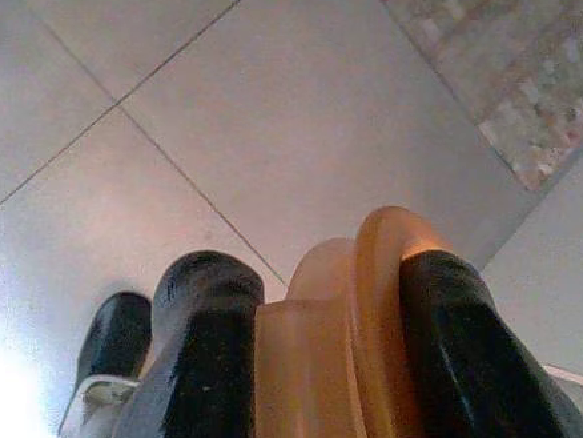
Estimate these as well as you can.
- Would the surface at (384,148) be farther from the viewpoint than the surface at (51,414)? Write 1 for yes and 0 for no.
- 1
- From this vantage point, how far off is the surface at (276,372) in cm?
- About 7.4 centimetres
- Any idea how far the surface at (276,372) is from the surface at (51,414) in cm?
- About 61.5 centimetres
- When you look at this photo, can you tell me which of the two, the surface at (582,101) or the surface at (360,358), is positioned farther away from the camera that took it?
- The surface at (582,101)
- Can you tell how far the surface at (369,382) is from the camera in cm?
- About 6.9 centimetres
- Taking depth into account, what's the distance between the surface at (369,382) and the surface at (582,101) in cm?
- About 88.6 centimetres
